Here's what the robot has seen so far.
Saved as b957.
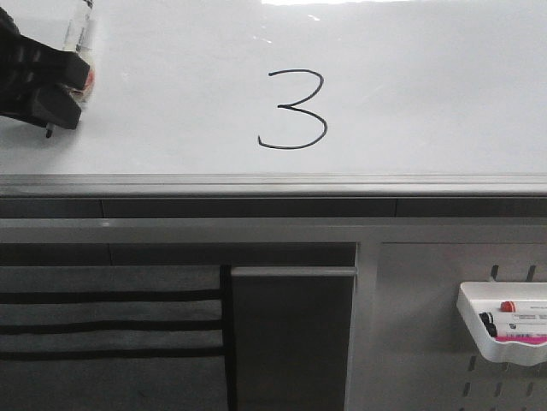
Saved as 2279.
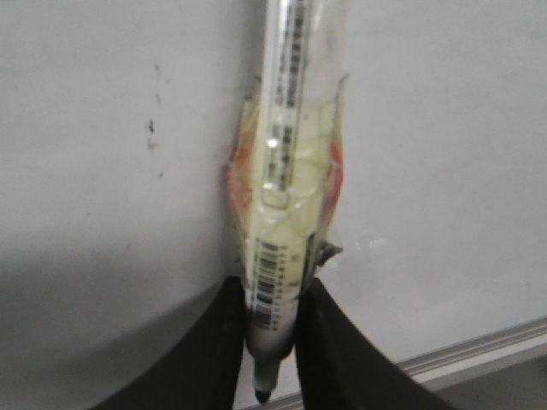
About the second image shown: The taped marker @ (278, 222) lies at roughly 0.087 m from the camera.
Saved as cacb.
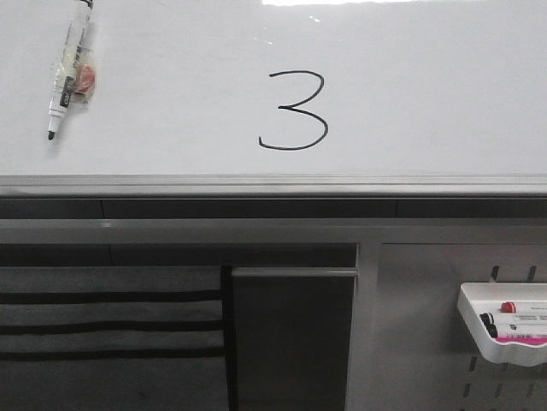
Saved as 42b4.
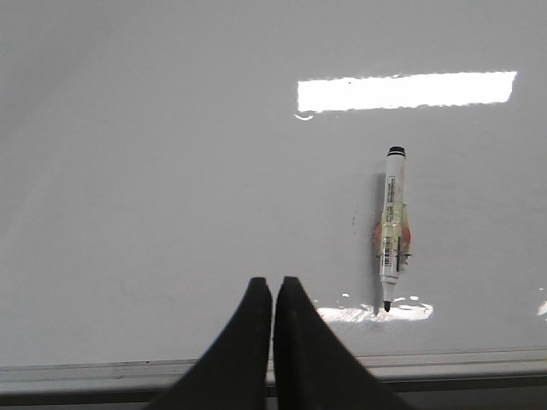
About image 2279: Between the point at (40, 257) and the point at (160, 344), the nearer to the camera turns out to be the point at (40, 257).
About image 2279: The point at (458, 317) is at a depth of 0.159 m.
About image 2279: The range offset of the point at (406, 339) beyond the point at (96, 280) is 0.047 m.
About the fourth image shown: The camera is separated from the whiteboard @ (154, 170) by 0.377 m.
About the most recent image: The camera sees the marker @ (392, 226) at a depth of 0.342 m.
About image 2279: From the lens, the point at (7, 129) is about 0.088 m away.
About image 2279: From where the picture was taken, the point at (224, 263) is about 0.117 m away.
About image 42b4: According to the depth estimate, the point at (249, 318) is 0.089 m from the camera.
